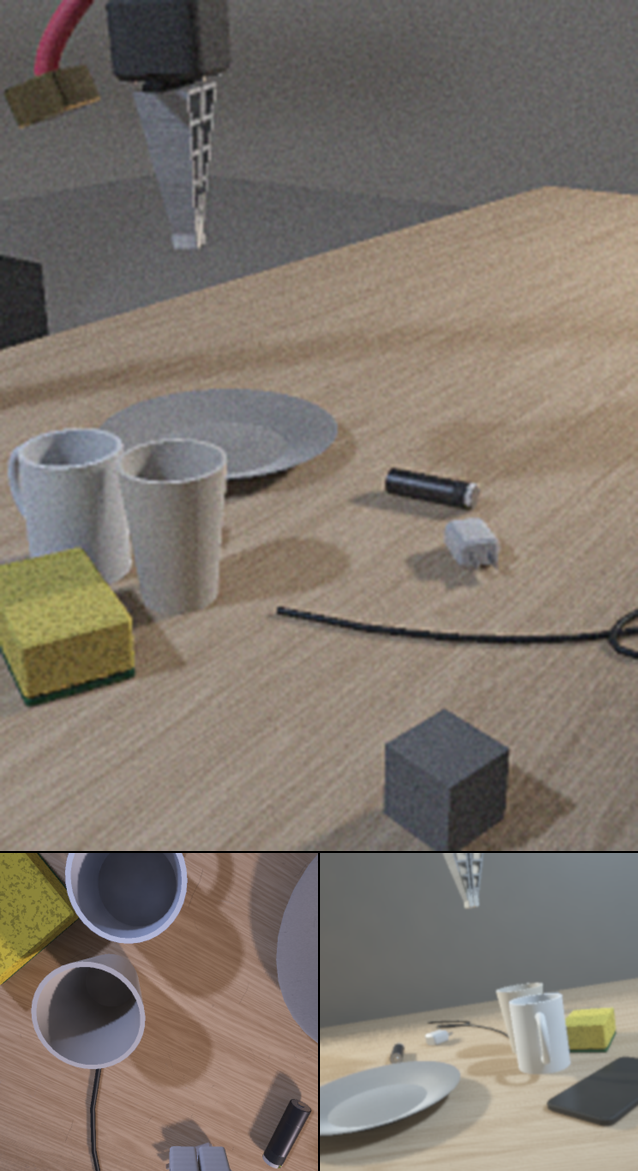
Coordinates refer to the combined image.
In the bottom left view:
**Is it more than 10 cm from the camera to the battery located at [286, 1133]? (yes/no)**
Yes

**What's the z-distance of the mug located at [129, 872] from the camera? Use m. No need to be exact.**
0.27

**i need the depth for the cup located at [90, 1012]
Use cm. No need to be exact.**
29

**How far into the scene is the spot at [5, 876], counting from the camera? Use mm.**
242

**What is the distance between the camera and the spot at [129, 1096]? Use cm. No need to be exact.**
34

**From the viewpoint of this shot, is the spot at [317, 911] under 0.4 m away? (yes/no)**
Yes

